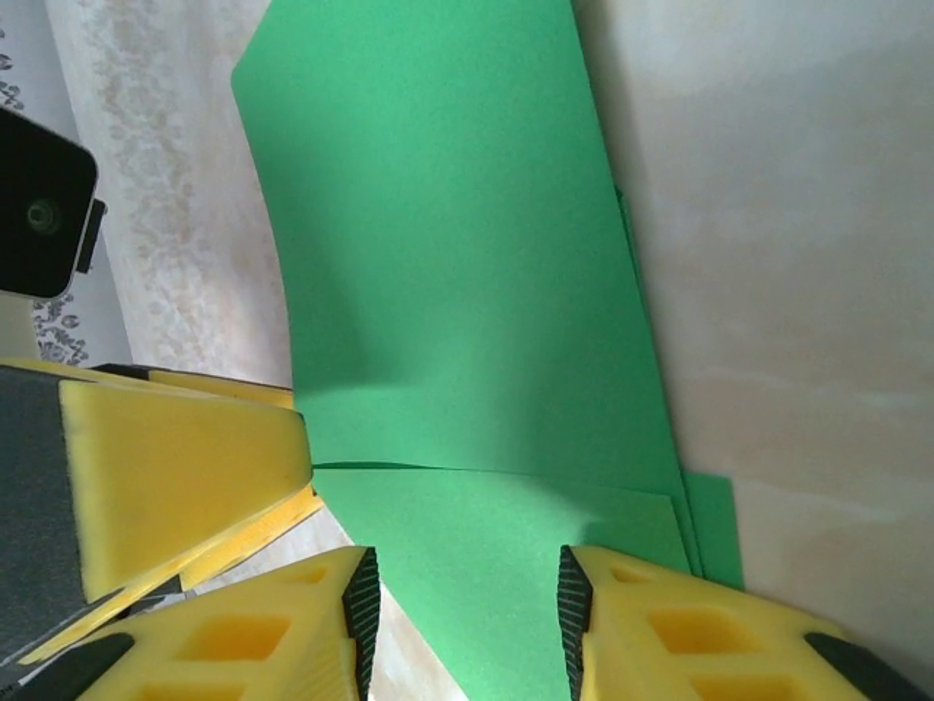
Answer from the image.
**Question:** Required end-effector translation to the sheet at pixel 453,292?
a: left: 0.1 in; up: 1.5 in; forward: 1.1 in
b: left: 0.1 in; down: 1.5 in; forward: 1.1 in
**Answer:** a

